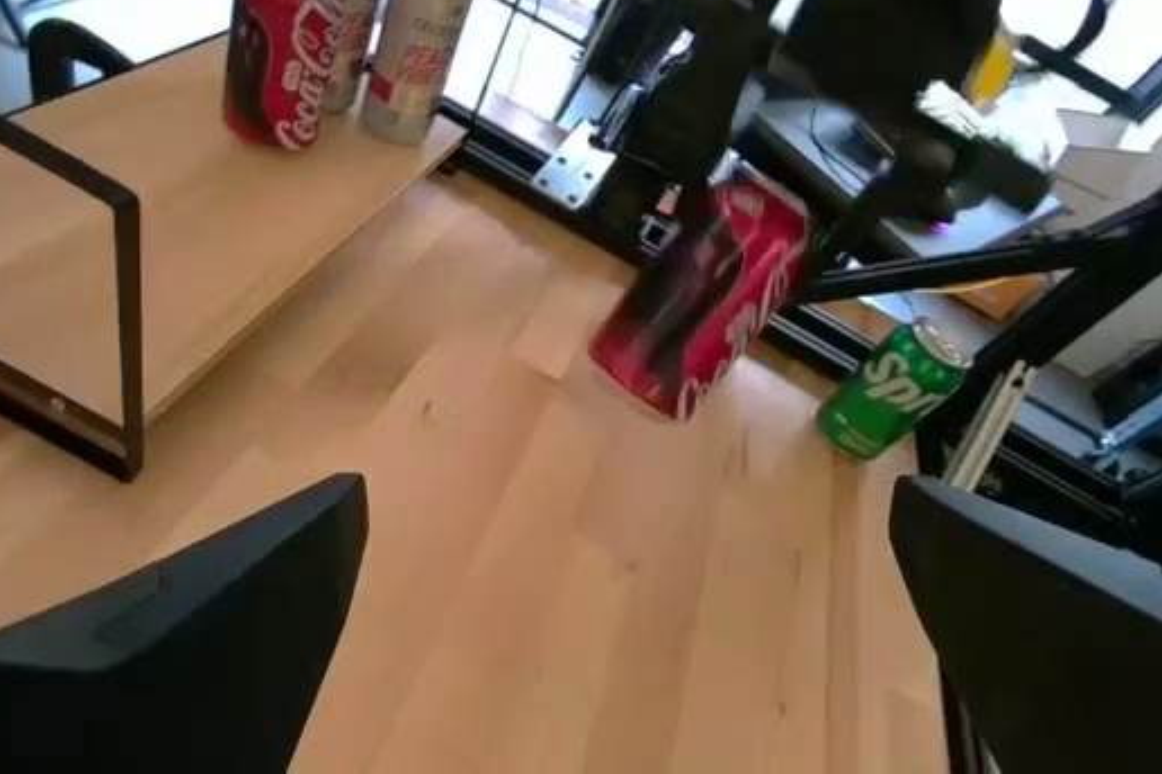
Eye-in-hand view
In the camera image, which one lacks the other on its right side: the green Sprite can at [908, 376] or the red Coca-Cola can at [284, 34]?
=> the green Sprite can
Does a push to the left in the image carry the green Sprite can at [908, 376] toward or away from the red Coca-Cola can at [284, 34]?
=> toward
